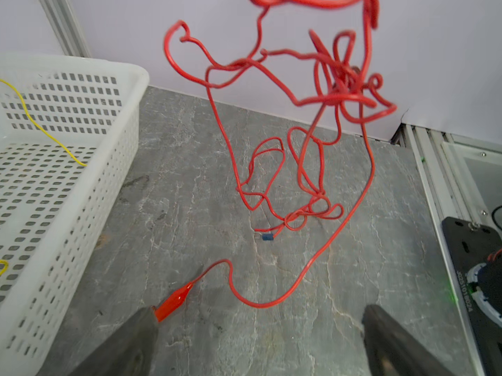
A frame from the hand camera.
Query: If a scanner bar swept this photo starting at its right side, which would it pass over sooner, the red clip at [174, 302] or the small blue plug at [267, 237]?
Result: the small blue plug
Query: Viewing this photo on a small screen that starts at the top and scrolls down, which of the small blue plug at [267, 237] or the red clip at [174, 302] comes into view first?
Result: the small blue plug
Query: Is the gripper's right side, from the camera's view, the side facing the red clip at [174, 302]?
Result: no
